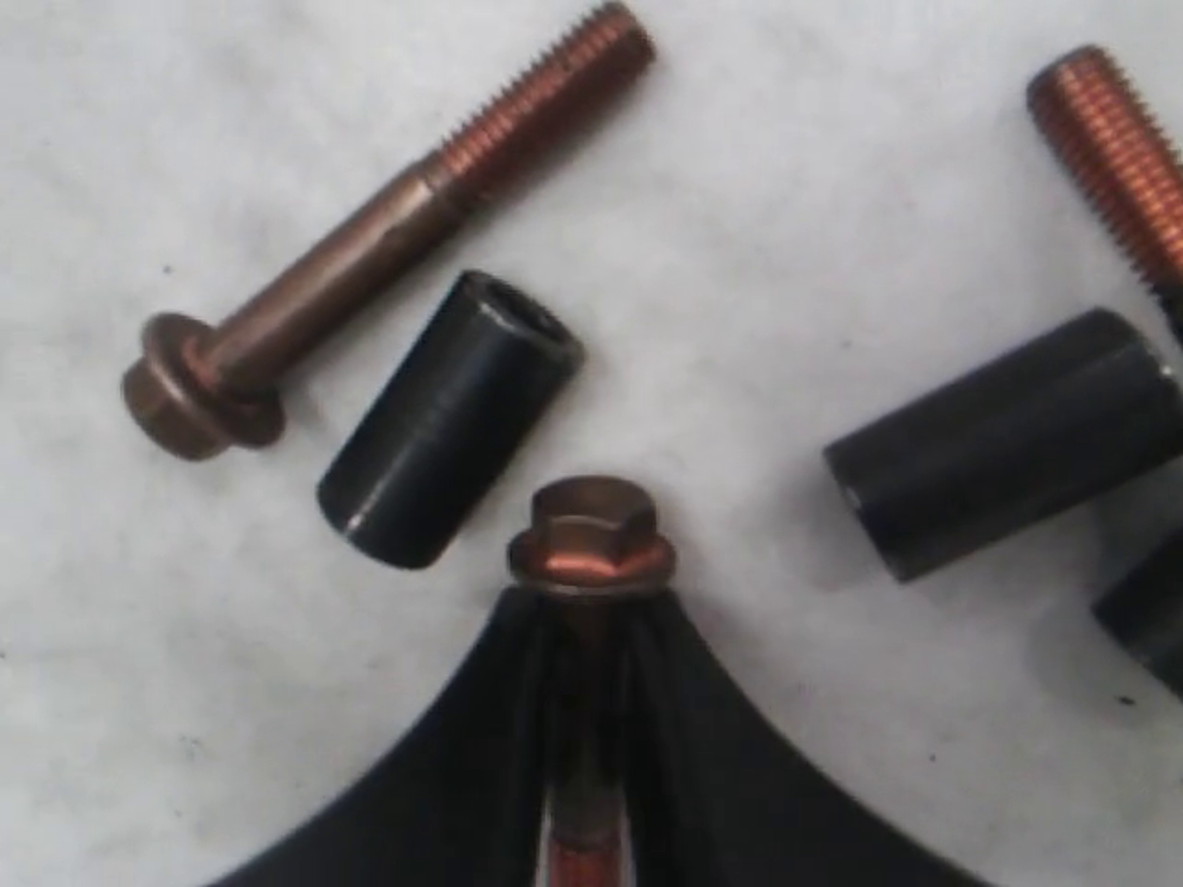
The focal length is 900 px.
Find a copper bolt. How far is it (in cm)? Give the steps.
Location: (204, 387)
Edges: (144, 428), (593, 115)
Apparent span = √((593 - 144)² + (428 - 115)²) = 547 px
Physical span ≈ 6.4 cm
Distance = focal length × physical span / apparent span = 900 × 6.4 / 547 = 10.5 cm
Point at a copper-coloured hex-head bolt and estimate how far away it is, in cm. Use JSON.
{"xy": [1098, 128], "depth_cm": 9.5}
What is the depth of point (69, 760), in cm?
13.7
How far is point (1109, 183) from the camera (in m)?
0.095
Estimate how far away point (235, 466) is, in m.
0.124
